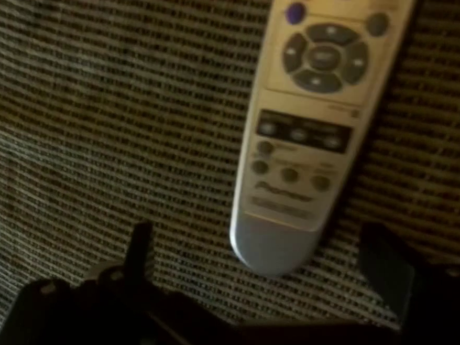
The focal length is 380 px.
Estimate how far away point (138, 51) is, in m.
0.17
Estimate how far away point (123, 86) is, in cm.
18.0
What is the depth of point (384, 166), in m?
0.15
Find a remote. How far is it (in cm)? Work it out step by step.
Position in the image: (333, 38)
Opposite edges: (249, 107), (361, 144)
Apparent span = sqrt((361 - 249)^2 + (144 - 107)^2) = 118 px
Real span: about 4.3 cm
Distance = focal length * real span / apparent span = 380 * 4.3 / 118 = 13.8 cm
